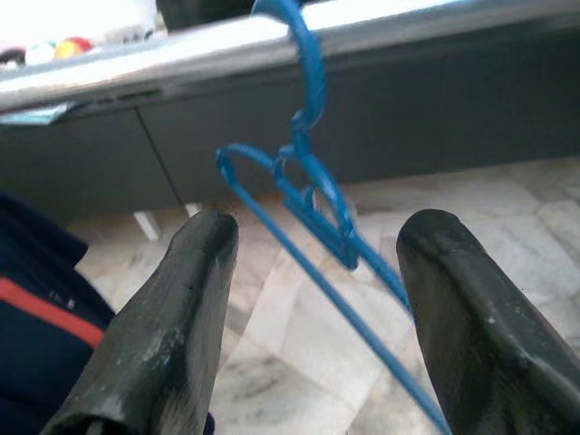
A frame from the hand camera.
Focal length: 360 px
camera-to-pixel (366,250) minus camera-to-pixel (170,306)? By about 3.8 in.
How far off is pixel (449,248) from whoever took this picture? It's roughly 3.1 in from the lens.
Range to pixel (314,51)? Maybe 4.8 in.
What's the camera depth reading for pixel (437,217)? Its depth is about 3.6 in.
